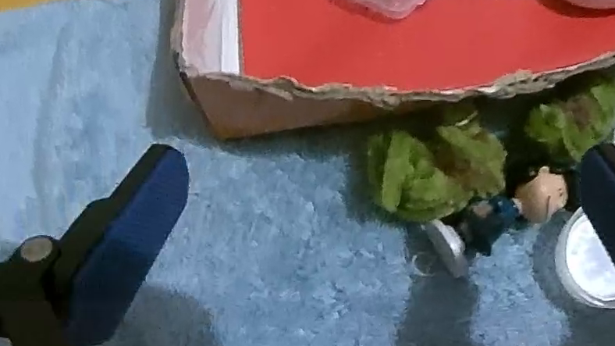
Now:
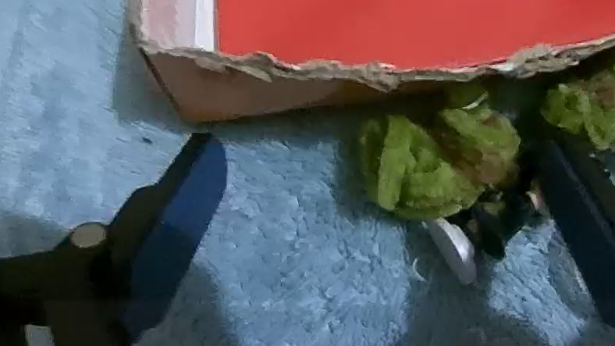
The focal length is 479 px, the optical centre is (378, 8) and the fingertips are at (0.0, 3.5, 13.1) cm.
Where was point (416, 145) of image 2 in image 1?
[414, 155]
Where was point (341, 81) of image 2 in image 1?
[350, 101]
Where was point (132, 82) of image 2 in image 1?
[166, 102]
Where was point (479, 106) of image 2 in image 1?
[469, 123]
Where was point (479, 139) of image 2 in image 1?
[469, 151]
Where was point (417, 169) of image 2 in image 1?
[415, 176]
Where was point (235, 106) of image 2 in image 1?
[259, 123]
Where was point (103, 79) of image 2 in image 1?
[138, 99]
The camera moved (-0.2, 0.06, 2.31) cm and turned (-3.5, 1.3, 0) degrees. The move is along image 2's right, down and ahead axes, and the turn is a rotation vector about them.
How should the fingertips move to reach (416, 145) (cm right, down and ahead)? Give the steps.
Same point in image 1: (414, 155)
Lens distortion: too large to triangulate
Estimated depth ≈ 11.8 cm
Right of the camera = (x − centre x) × depth / focal length = (416 − 378) × 11.8 / 479 = 0.9 cm
Down from the camera = (y − centre y) × depth / focal length = (145 − 8) × 11.8 / 479 = 3.4 cm
Offset = (right, down, depth) − fingertips = (0.9, 3.4, 11.8) − (0.0, 3.5, 13.1) = (0.9, -0.1, -1.3) cm
Between the fingers? yes
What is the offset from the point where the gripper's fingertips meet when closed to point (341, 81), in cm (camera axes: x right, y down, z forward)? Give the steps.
Same point in image 1: (350, 101)
Lens distortion: small
Without the rotation = (350, 101) rotated by (3.5, -1.3, 0) degrees = (339, 71)
Disparity in y = 71 − 81 = -10 px
Pixels from centre = 71 − 8 = 63 px
Depth = (focal length × move down − pixels from centre × move ahead) / disparity = (479 × 0.06 − 63 × 2.31) / (-10) = (28.74 − 145.53) / (-10) = -116.79 / (-10) = 11.7 cm
Right of the camera = (x − centre x) × depth / focal length = (341 − 378) × 11.7 / 479 = -0.9 cm
Down from the camera = (y − centre y) × depth / focal length = (81 − 8) × 11.7 / 479 = 1.8 cm
Offset = (right, down, depth) − fingertips = (-0.9, 1.8, 11.7) − (0.0, 3.5, 13.1) = (-0.9, -1.7, -1.4) cm
Between the fingers? no
